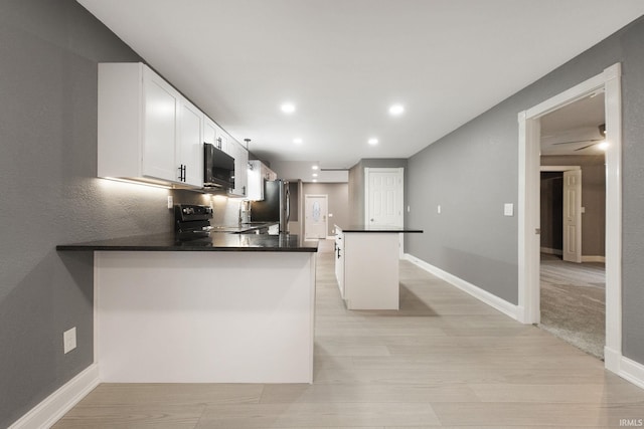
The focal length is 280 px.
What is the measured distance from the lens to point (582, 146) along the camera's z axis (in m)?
5.25

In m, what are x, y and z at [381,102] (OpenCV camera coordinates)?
(0.68, -1.28, 3.23)

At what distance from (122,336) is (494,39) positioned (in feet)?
10.6

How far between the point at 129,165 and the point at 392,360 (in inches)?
89.3

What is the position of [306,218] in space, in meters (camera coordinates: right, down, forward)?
(-0.62, 0.16, 11.31)

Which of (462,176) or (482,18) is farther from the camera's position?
(462,176)

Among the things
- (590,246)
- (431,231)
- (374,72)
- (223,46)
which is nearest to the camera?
(223,46)

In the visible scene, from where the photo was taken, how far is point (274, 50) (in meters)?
2.18

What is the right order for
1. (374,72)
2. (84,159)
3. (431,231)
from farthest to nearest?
(431,231), (374,72), (84,159)

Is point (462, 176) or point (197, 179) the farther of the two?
point (462, 176)

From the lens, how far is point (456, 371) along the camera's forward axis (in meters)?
1.95

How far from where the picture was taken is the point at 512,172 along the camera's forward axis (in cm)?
302

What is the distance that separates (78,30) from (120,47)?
382mm

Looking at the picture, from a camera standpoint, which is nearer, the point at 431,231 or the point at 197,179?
the point at 197,179

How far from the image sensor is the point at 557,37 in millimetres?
2020

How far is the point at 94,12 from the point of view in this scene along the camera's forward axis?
1.75 metres

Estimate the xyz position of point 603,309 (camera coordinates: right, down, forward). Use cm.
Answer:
(311, 106, 312)

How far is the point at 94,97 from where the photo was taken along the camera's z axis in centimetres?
178

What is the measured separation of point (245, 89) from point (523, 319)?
3626mm

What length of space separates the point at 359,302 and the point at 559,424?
6.35ft

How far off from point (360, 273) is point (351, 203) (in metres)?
5.09

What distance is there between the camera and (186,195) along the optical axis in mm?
3141

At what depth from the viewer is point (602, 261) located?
611 cm
